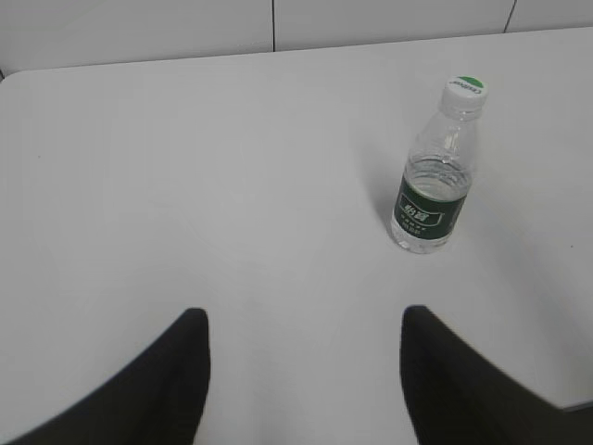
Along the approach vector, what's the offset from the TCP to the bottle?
26.5 centimeters.
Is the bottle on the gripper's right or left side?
Right.
